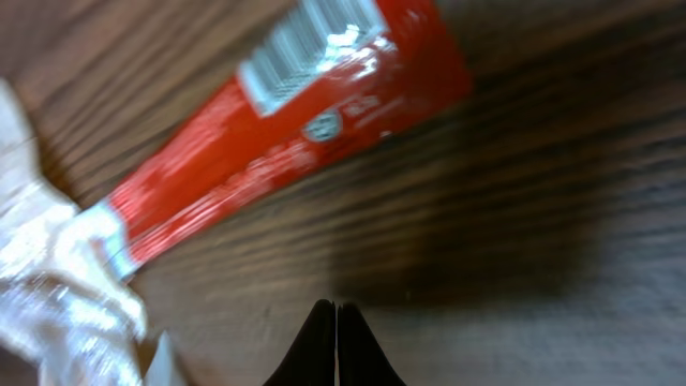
**Question:** What depth would a depth sensor at the camera report for point 431,20? A rough figure will do.
**Answer:** ~7 cm

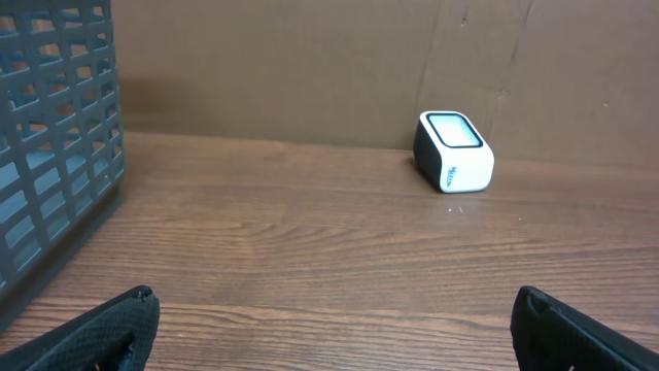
**Question:** What depth would a depth sensor at the camera report for point 356,196? A rough figure will do.
**Answer:** ~47 cm

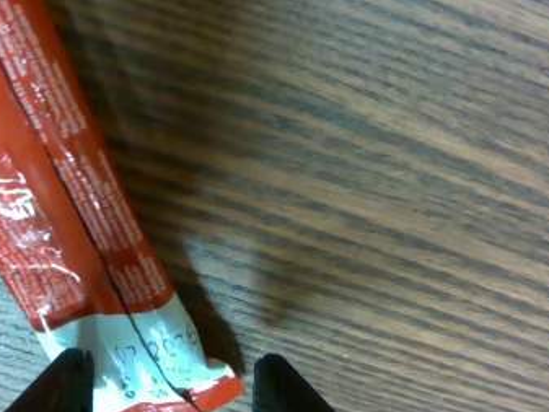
**Question:** What depth would a depth sensor at the camera report for point 352,75? A rough figure will do.
**Answer:** ~9 cm

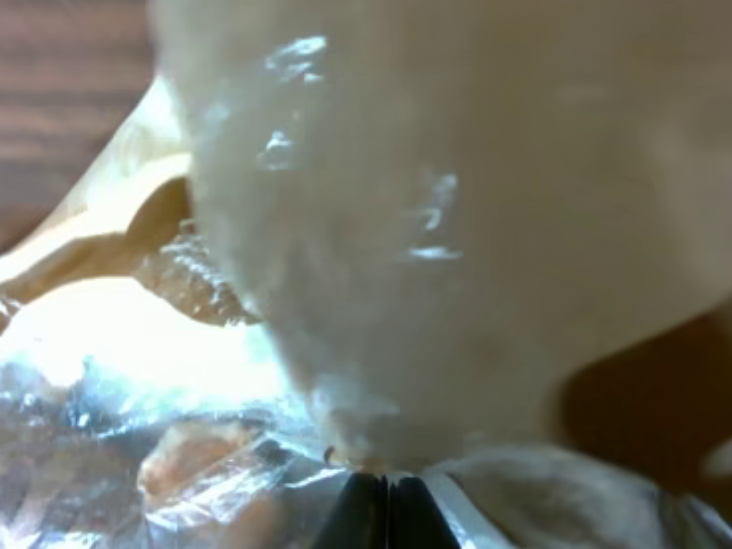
**Question:** What depth would a depth sensor at the camera report for point 48,142? A rough figure will do.
**Answer:** ~11 cm

